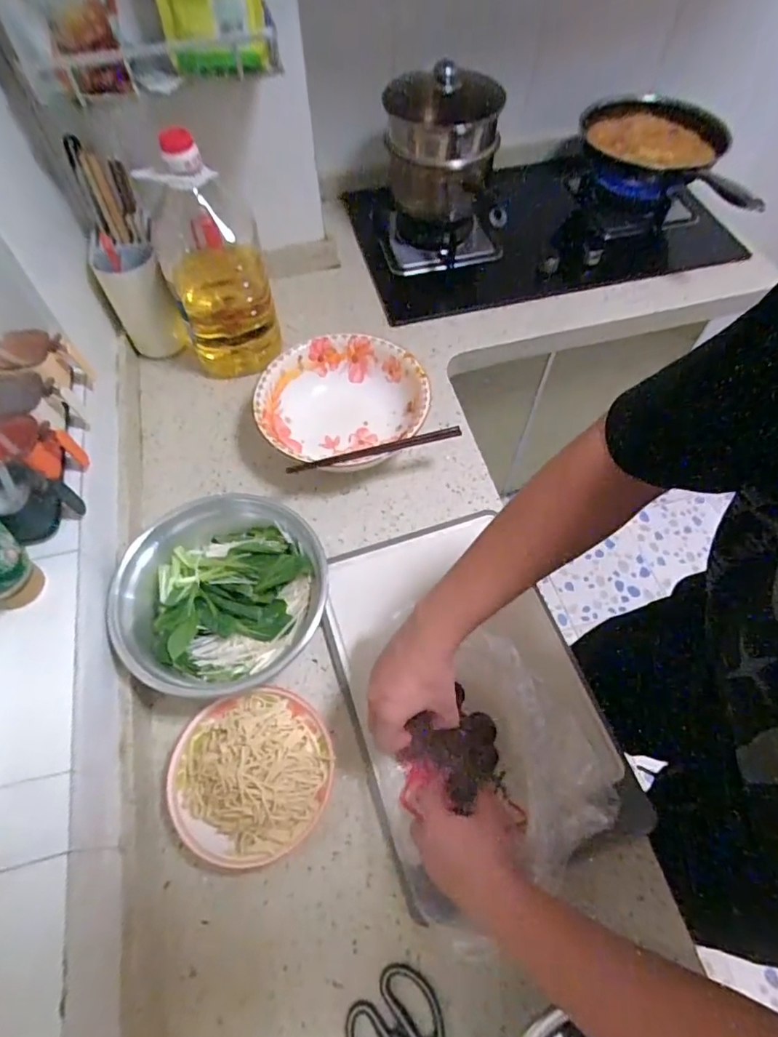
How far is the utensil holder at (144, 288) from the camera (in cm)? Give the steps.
Edge pixels: (95, 234), (149, 359)
Real size ≈ 21.9 cm
Size in pixels = sqrt((149 - 95)^2 + (359 - 234)^2) = 136 px
Focal length ≈ 530 px
Distance = focal length * real size / size in pixels = 530 * 21.9 / 136 = 85.3 cm
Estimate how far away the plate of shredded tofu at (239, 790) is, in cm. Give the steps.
Edge pixels: (254, 689), (253, 870)
Real size ≈ 19.9 cm
Size in pixels = sqrt((254 - 253)^2 + (870 - 689)^2) = 181 px
Distance = focal length * real size / size in pixels = 530 * 19.9 / 181 = 58.3 cm
